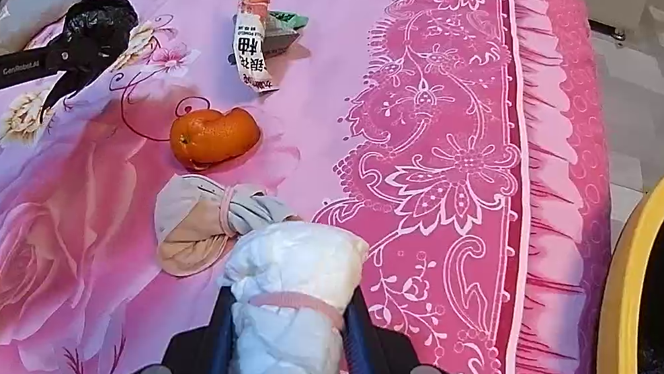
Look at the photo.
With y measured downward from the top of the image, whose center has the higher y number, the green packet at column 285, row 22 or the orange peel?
The orange peel
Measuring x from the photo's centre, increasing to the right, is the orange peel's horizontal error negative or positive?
Negative
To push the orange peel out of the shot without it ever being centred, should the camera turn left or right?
Right
